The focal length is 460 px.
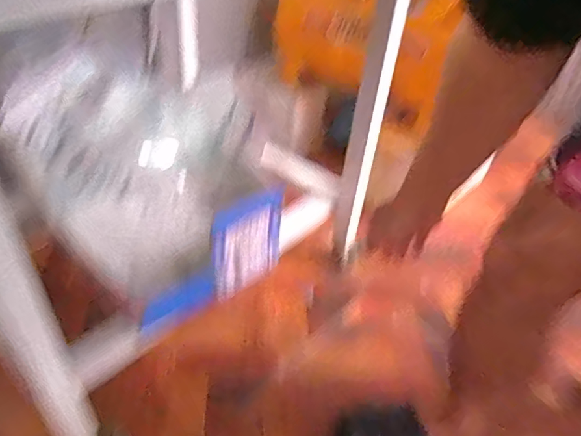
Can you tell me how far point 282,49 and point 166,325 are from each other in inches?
36.85

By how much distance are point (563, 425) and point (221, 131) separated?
0.808 m

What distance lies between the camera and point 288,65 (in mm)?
1382

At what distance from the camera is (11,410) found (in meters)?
0.768

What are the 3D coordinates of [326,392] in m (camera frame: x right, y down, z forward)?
(0.069, 0.343, 0.899)

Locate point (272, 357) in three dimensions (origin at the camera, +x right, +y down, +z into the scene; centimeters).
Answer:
(-3.9, 28.9, 94.3)

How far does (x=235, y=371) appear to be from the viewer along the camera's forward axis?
90.5 cm

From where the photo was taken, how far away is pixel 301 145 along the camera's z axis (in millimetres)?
1456

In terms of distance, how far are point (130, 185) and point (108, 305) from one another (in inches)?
13.04

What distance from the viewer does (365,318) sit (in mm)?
1034

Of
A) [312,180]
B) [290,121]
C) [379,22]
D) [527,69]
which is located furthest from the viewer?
[290,121]

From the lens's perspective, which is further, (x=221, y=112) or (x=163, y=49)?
(x=163, y=49)

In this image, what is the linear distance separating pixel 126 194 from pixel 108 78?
0.349 metres

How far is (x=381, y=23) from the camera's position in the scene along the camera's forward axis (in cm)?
81.2

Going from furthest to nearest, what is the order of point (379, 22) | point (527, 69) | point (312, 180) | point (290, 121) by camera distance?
point (290, 121)
point (312, 180)
point (379, 22)
point (527, 69)

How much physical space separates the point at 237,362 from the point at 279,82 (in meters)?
0.832

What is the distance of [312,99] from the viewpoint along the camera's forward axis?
1.443 metres

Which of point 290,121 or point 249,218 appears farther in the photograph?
point 290,121

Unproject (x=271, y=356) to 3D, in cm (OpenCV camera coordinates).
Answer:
(-4.2, 28.8, 94.3)

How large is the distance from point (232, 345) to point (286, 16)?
0.906 m

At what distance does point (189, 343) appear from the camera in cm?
91.7

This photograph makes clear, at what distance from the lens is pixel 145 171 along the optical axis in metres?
0.867

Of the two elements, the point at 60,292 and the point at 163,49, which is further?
the point at 163,49
